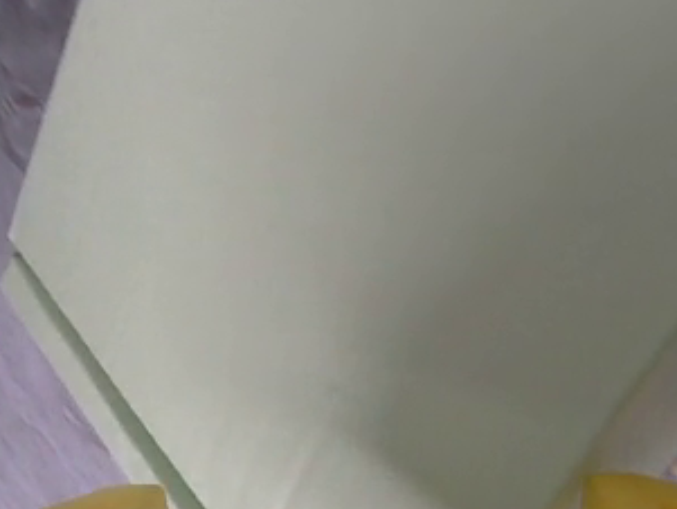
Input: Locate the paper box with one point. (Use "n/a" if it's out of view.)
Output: (543, 52)
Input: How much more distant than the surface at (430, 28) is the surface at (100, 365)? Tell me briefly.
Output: by 5.2 centimetres
